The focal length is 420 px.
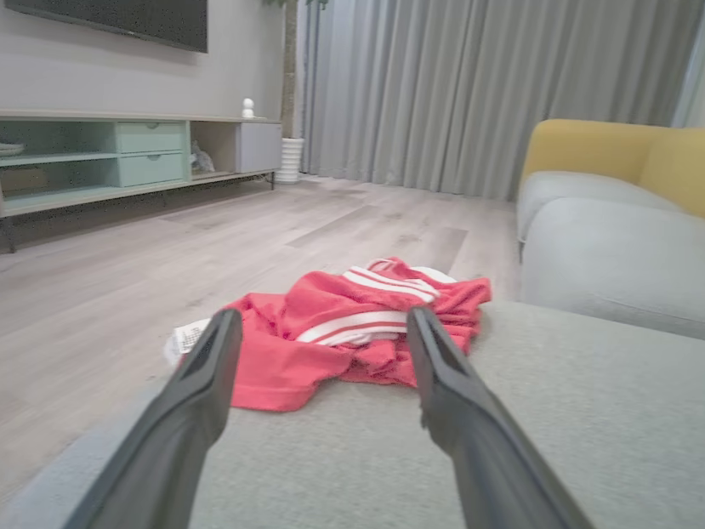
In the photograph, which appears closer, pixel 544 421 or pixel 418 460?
pixel 418 460

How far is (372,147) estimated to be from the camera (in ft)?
12.84

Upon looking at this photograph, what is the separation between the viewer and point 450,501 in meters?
0.23

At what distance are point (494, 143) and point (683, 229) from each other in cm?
266.4

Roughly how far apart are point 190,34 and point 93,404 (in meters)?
2.33

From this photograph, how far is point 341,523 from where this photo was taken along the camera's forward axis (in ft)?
0.69

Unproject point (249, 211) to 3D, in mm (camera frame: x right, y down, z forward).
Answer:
(-609, -313, 2438)

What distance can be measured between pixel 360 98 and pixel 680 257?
3.40 meters

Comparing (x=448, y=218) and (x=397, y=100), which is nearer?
(x=448, y=218)

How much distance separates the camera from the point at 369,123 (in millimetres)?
3866

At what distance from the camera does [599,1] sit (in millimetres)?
3142

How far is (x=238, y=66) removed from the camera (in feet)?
9.81

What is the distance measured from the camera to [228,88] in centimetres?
294.3

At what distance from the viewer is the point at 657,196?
1.92 metres

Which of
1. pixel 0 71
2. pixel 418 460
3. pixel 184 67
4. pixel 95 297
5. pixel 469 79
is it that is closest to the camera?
pixel 418 460

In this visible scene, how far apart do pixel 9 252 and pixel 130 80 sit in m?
1.18

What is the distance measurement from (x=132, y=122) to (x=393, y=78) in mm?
2488

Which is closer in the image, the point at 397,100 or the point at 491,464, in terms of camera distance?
the point at 491,464

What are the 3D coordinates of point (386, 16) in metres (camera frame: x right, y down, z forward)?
(0.280, -2.082, 3.602)

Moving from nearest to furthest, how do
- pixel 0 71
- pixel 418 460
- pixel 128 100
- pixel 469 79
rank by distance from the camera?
pixel 418 460
pixel 0 71
pixel 128 100
pixel 469 79

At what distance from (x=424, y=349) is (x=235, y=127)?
2749 millimetres

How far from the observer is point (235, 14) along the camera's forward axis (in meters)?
2.85

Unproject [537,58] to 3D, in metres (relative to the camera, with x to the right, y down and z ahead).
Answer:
(1.417, -1.583, 3.346)
